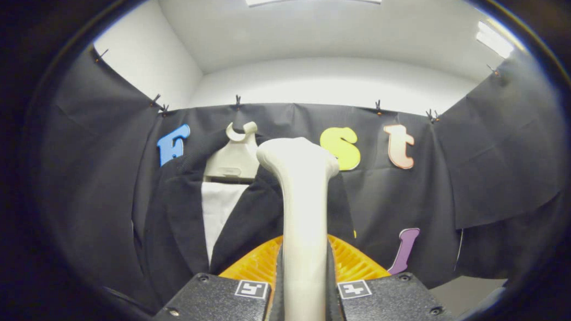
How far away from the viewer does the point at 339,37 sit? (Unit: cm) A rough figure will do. 139
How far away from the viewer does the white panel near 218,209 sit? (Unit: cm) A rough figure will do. 25
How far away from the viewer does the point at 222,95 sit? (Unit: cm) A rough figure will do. 178
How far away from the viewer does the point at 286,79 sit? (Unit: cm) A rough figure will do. 166
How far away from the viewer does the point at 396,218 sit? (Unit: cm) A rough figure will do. 62
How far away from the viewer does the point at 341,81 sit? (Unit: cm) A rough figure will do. 150
